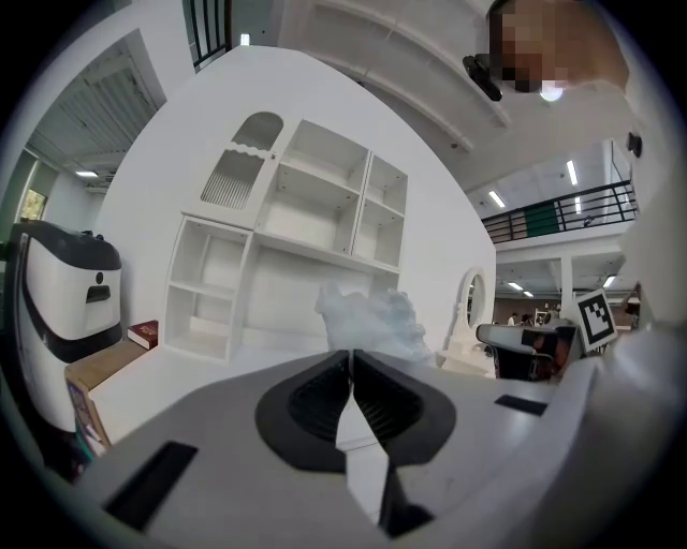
What's the depth to point (420, 271)? Answer: The depth is 1.167 m.
How distant is point (420, 271) from point (446, 158)? Answer: Close to 5.356 m.
Measure how far point (341, 341) and point (350, 268) are from each other. Answer: I get 0.848 m.
How far apart are point (297, 275) and point (232, 152) in real space, point to point? Answer: My estimate is 0.657 m.
Need depth of point (297, 275) from the camera. Answer: Approximately 0.867 m.
From where this photo was taken, how far away is point (350, 268)? Answer: Estimated at 0.953 m.
Report the depth value at point (341, 341). Answer: It's about 0.109 m away.
